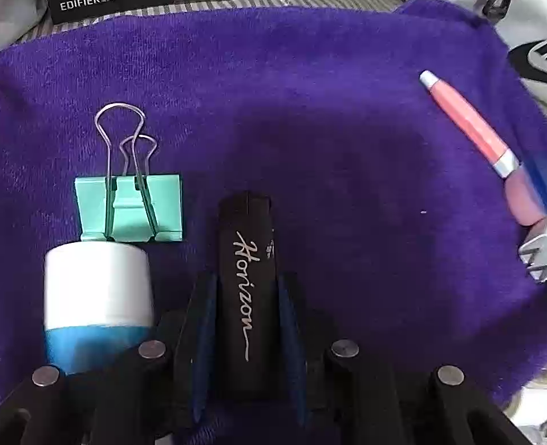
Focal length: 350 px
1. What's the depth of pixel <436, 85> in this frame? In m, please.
0.199 metres from the camera.
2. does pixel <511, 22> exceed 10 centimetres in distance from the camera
yes
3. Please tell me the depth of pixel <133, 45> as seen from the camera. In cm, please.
Pixel <133, 45> sits about 14.4 centimetres away.
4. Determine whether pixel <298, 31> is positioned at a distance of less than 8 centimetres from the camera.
no
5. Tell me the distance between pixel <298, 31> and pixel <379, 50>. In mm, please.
They're about 57 millimetres apart.
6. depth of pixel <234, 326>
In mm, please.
About 113 millimetres from the camera.
